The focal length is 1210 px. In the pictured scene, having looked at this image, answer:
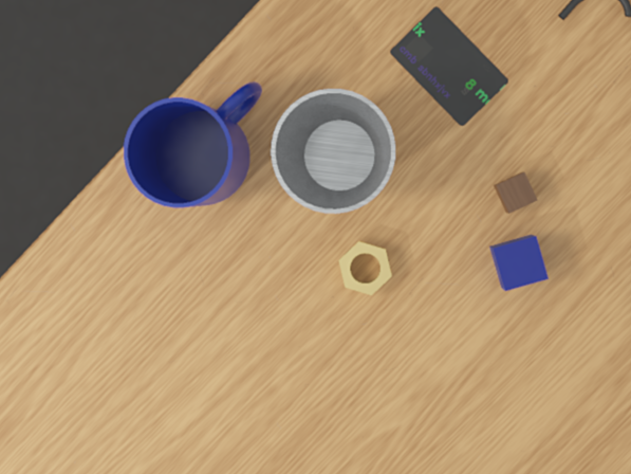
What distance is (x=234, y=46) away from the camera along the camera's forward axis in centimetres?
99.3

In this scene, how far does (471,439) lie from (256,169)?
0.283 meters

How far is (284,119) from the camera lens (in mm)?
879

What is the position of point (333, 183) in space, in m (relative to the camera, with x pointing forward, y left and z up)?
(0.989, -0.015, 0.044)

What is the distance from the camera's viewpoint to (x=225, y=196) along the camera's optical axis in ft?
3.174

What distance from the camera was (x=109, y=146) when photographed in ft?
5.574

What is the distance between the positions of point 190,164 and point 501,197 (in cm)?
25.4

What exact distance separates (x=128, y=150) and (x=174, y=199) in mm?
74

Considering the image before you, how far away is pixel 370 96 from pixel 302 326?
0.196 metres

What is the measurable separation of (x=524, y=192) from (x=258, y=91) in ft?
0.738

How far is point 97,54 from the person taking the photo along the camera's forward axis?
1695 mm

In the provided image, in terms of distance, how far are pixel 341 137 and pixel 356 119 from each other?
0.031 metres

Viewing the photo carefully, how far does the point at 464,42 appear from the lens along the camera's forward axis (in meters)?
0.981

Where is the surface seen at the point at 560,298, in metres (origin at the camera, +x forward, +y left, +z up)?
(0.985, -0.199, -0.050)

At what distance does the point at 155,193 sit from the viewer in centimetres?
92.1

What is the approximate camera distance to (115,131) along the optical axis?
5.570ft

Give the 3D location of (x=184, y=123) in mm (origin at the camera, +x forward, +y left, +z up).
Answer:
(994, 107, 93)

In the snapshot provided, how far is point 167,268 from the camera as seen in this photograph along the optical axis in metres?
1.004
